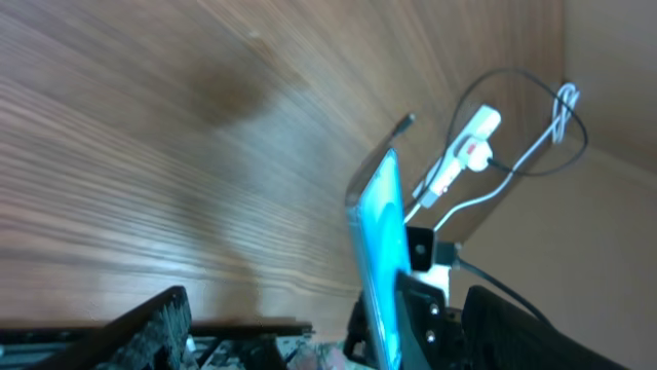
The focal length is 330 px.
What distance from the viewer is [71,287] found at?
1.071 ft

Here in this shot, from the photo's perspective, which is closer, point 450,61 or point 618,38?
point 450,61

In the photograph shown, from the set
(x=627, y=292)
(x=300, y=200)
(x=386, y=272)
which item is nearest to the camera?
(x=386, y=272)

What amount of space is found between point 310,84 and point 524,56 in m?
0.42

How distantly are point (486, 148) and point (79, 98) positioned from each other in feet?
1.77

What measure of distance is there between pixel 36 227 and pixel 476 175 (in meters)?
0.73

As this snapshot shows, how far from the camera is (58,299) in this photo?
32.5 cm

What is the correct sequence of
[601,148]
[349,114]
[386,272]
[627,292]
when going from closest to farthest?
[386,272] → [349,114] → [627,292] → [601,148]

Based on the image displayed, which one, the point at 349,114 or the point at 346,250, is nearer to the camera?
the point at 349,114

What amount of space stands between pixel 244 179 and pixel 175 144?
88mm

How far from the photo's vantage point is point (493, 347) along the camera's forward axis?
0.268 feet

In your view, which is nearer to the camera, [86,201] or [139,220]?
[86,201]

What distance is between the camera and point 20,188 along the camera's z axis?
254 mm

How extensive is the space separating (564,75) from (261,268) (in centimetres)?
71.8

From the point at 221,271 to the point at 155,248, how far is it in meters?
0.10

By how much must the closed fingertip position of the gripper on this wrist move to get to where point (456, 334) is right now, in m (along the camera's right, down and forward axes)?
(0.100, 0.083, 0.164)

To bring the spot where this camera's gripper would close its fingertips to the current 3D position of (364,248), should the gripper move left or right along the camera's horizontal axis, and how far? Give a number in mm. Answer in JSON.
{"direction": "right", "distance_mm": 19}

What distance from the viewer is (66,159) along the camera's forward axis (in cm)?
26.1

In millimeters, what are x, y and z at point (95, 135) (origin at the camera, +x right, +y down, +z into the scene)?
(-186, -40, 263)

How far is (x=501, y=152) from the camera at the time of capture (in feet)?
2.39

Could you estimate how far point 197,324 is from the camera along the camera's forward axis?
18.58 inches

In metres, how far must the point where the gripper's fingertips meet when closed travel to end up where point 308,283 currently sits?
0.50

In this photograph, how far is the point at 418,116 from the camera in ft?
1.60

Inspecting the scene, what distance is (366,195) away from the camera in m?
0.17

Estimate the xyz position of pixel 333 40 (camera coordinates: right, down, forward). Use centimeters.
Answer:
(0.4, -14.7, 33.7)

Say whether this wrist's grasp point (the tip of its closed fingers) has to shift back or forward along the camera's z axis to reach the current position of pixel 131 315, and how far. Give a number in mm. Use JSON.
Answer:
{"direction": "back", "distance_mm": 23}

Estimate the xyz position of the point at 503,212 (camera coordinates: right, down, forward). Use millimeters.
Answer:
(480, 73, 915)
